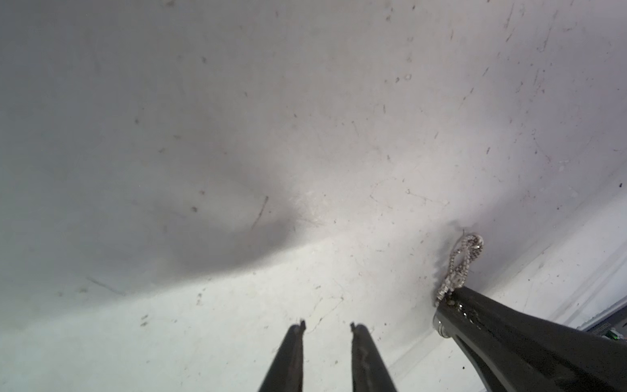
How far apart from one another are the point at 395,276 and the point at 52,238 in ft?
0.46

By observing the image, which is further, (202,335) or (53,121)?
(202,335)

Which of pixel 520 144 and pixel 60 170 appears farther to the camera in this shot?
pixel 520 144

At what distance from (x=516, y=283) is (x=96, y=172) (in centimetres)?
25.8

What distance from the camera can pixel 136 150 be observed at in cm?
8.4

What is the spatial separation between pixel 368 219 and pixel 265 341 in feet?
0.24

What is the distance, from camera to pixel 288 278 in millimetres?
122

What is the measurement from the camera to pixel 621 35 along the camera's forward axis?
0.14m

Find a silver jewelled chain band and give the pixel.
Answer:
[451,281]

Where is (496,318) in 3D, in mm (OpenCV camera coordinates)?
(99, 62, 141)

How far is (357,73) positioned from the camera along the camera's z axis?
3.80 inches

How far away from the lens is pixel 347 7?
0.285ft

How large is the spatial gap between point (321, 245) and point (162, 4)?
0.310ft

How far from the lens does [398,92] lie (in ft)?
0.34

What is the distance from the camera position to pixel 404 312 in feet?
0.54

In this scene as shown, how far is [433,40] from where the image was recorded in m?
0.10

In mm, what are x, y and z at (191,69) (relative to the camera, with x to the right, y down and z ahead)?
(-35, -35, 80)

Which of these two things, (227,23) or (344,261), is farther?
(344,261)
